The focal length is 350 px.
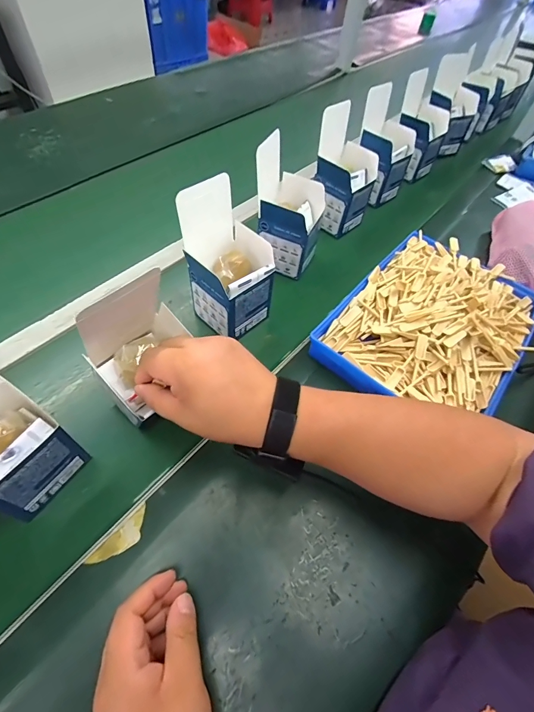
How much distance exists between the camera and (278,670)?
0.30 m

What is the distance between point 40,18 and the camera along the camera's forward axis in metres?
1.51

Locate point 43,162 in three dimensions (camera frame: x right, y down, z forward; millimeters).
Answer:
(-450, -389, 698)

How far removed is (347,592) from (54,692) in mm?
278

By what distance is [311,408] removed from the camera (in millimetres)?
290

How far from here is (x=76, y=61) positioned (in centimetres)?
172.1

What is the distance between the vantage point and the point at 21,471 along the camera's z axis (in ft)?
1.01

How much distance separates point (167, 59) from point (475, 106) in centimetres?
194.3

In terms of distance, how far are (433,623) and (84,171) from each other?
89.4 cm

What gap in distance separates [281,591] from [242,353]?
0.772 ft

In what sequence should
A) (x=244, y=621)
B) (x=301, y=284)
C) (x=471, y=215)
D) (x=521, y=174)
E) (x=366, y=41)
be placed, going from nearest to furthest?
(x=244, y=621), (x=301, y=284), (x=471, y=215), (x=521, y=174), (x=366, y=41)

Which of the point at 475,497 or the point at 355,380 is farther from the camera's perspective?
the point at 355,380

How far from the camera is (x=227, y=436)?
0.29 metres

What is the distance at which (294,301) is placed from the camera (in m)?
0.57

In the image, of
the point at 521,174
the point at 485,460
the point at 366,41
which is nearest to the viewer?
the point at 485,460

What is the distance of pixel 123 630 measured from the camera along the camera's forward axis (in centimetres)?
25.4

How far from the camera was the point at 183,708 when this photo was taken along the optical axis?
9.22 inches

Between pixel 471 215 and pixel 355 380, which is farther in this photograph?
pixel 471 215

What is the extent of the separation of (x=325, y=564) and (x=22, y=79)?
2283 mm

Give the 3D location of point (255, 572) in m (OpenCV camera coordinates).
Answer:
(-0.012, 0.214, 0.345)

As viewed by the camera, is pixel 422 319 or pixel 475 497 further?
pixel 422 319

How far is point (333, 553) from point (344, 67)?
4.493 ft

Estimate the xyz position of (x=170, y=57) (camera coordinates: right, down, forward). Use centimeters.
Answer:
(-56.1, -173.1, 201.6)
